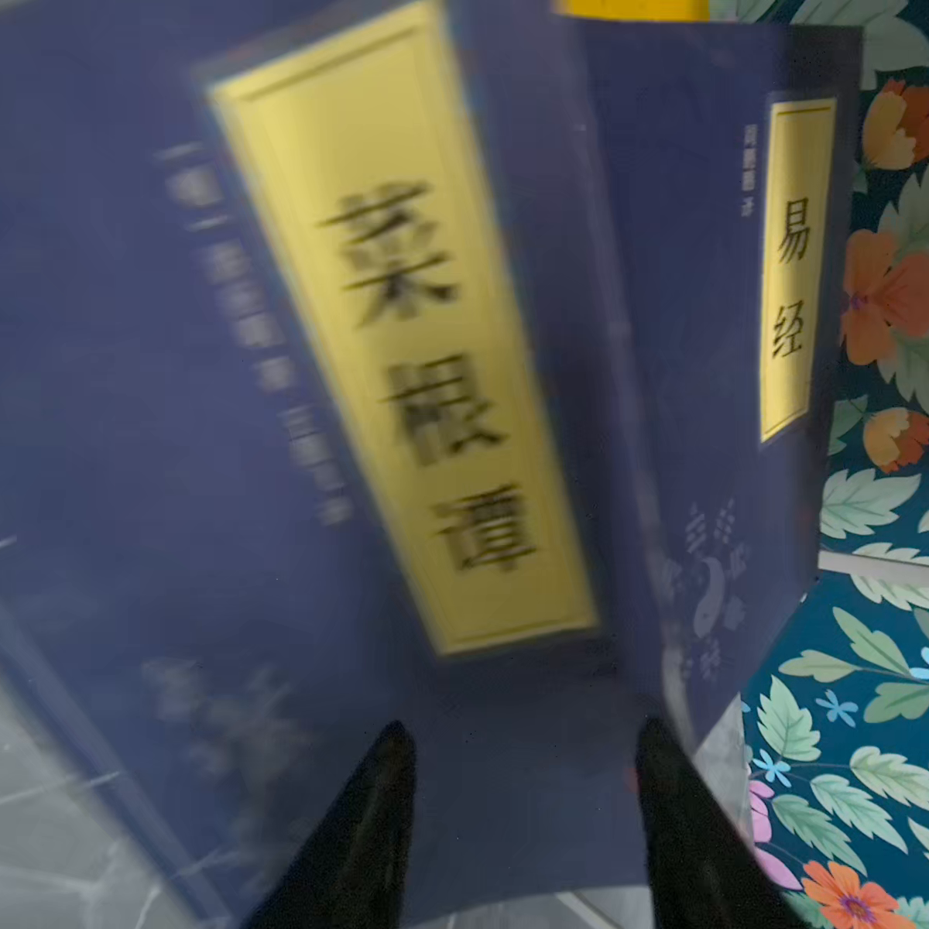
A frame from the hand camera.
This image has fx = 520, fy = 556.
Operator: In the picture, is moving to the book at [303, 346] from the centre a move away from or towards the left edge?
Robot: towards
Operator: Is a small leftward camera yaw a good way to centre the book?
Robot: yes
